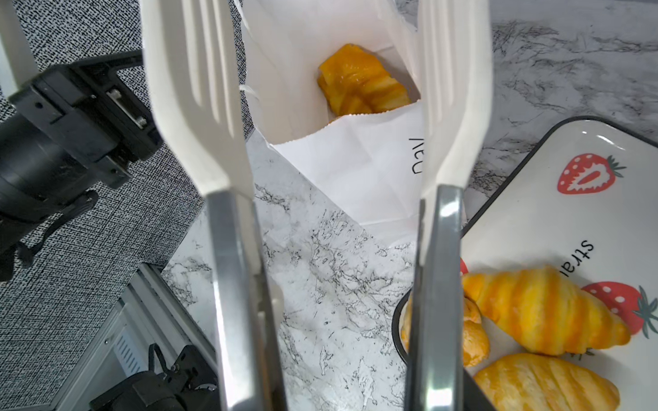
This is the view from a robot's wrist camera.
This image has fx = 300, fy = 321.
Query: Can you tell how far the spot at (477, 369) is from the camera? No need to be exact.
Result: Close to 32 cm.
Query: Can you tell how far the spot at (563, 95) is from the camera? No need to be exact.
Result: Close to 37 cm.
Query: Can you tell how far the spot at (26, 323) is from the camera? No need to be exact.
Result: Close to 55 cm.
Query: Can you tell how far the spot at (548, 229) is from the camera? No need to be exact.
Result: Close to 33 cm.
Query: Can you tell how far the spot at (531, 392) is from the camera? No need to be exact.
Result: Close to 26 cm.
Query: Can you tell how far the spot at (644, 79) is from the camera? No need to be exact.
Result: Close to 33 cm.
